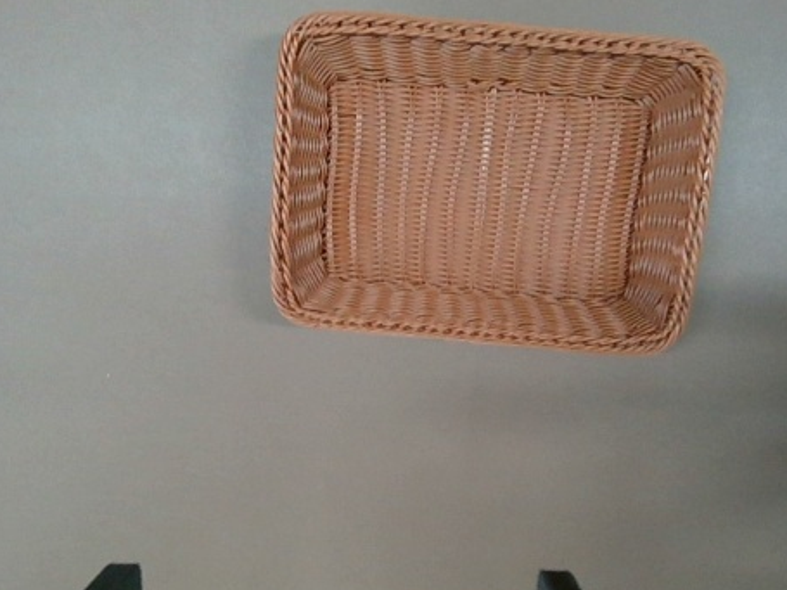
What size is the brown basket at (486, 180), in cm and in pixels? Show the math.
Physical size ≈ 34.3 cm
Opposite edges: (275, 163), (706, 202)
Size in the image = √((706 − 275)² + (202 − 163)²) = 433 px
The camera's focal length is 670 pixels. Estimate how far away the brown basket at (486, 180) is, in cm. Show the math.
Distance = focal length × physical size / size in the image = 670 × 34.3 / 433 = 53.1 cm
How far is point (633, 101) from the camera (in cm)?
56.7
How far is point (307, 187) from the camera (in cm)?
56.4
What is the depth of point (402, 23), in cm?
50.9
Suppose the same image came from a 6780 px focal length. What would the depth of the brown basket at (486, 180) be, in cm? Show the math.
Distance = focal length × physical size / size in the image = 6780 × 34.3 / 433 = 537.1 cm
